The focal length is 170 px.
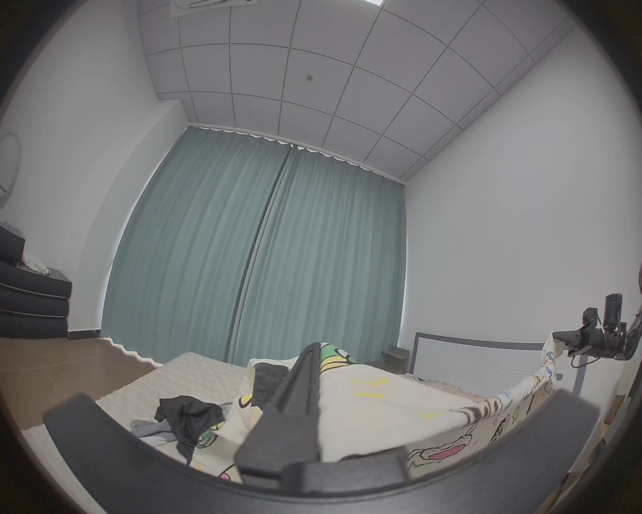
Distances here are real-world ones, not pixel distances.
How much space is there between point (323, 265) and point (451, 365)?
1460 mm

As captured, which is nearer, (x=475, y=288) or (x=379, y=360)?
(x=475, y=288)

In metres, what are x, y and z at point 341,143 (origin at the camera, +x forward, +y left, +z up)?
(1.968, -0.276, 1.448)

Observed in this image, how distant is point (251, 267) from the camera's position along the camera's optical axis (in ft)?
5.079

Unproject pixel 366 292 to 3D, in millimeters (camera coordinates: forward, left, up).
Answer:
(1789, -500, -381)

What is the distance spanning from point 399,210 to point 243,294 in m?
2.183

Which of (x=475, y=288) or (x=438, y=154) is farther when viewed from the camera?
(x=438, y=154)

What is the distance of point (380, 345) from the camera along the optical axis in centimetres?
174.5

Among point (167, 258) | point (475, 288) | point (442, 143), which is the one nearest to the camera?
point (475, 288)

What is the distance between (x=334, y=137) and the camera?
1881 millimetres

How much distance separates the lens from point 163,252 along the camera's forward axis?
136.4cm

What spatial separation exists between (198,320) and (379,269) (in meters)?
1.927

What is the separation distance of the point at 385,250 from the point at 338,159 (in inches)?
53.99

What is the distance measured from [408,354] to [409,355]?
0.028m

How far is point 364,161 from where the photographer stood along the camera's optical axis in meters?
2.177

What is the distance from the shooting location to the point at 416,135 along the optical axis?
157.4 cm

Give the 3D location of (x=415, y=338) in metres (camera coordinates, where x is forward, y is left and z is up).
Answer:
(1.507, -0.968, -0.822)

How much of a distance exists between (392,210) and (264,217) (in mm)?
1634

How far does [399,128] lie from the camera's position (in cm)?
155.8

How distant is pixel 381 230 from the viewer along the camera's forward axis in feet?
6.723

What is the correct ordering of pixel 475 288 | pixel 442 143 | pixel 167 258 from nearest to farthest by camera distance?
pixel 475 288 → pixel 167 258 → pixel 442 143

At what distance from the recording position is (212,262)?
4.834 feet

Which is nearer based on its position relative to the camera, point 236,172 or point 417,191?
point 236,172
